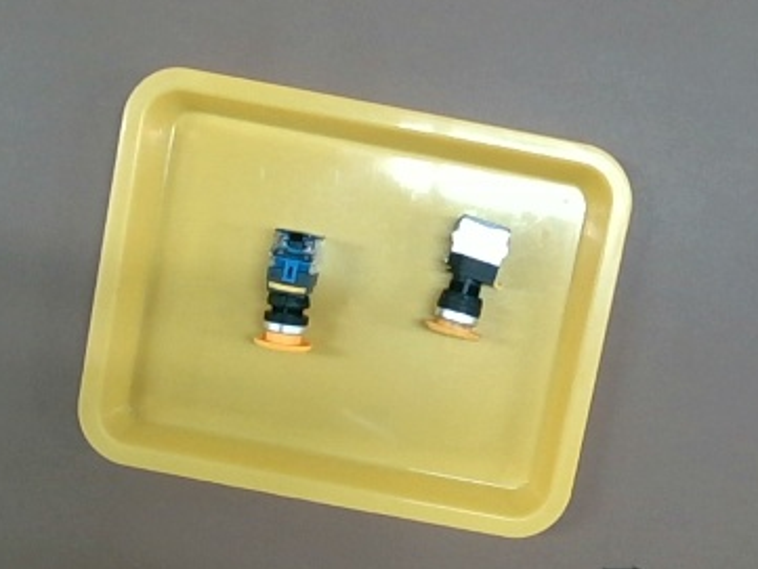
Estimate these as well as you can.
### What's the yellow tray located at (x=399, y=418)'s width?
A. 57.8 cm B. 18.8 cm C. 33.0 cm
C.

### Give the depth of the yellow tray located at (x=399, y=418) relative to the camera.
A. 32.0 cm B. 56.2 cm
B.

